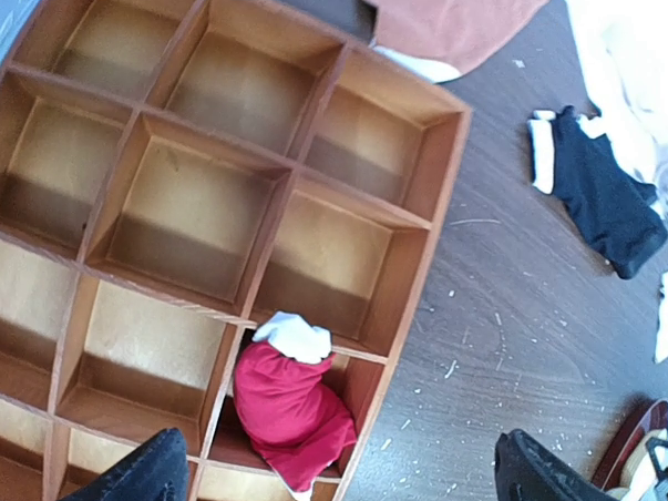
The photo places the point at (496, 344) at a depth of 11.8 inches.
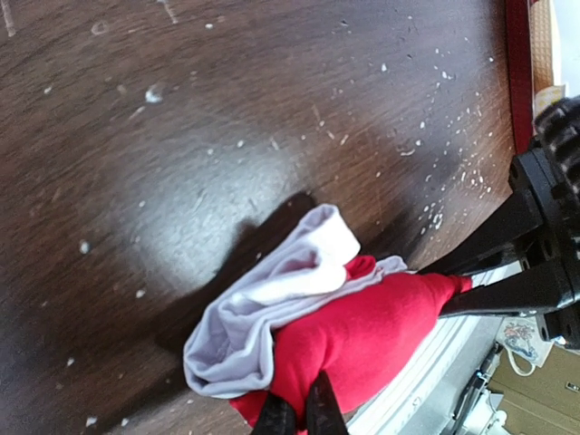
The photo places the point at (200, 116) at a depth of 2.9 inches.
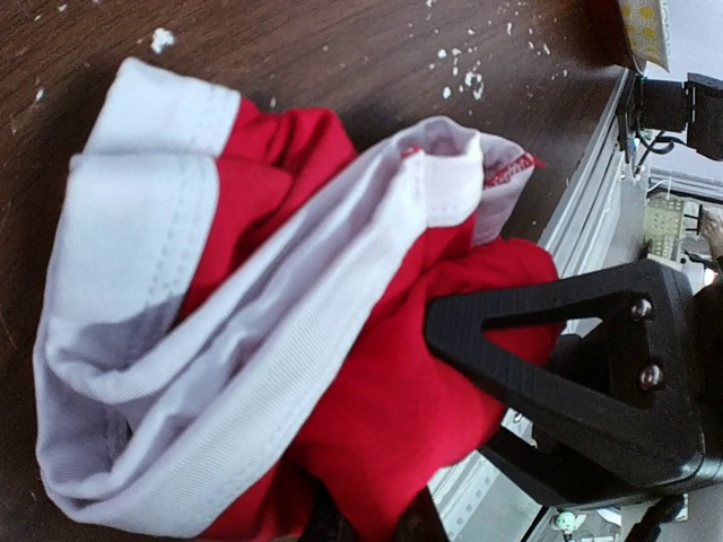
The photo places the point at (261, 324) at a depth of 2.4 inches.
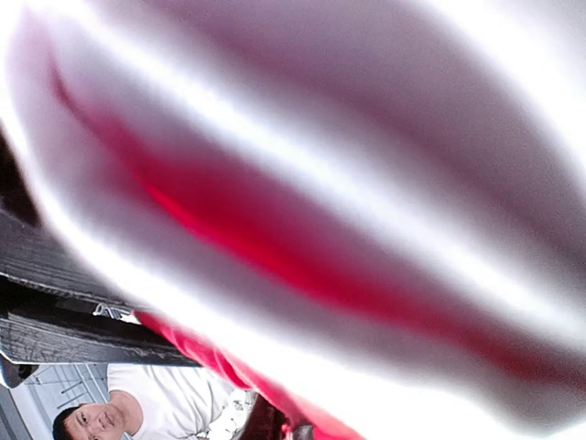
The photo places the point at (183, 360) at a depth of 3.2 inches.
